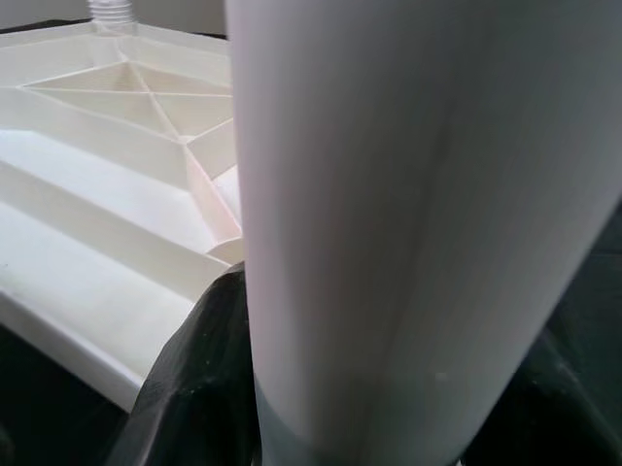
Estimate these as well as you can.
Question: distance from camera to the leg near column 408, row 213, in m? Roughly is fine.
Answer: Looks like 0.05 meters.

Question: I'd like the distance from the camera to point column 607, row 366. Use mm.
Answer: I'd estimate 180 millimeters.

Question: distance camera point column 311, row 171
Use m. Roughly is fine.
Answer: It's about 0.05 meters away.

